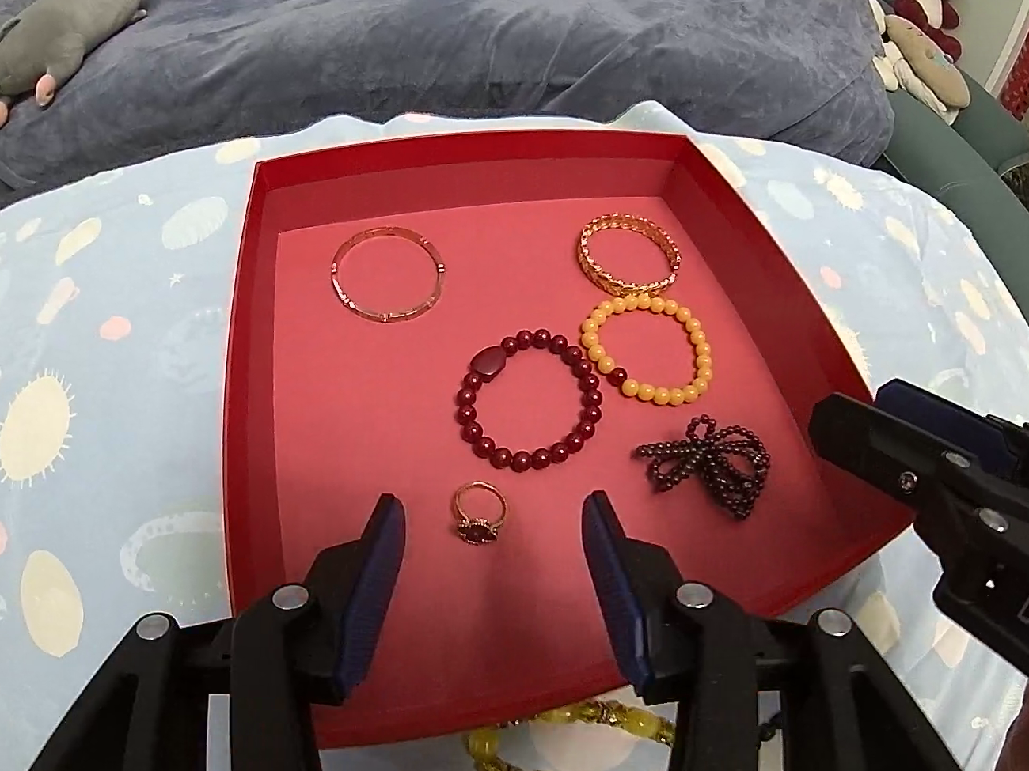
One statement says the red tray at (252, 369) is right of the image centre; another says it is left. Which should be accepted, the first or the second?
the second
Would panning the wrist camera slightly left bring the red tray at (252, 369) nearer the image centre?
yes
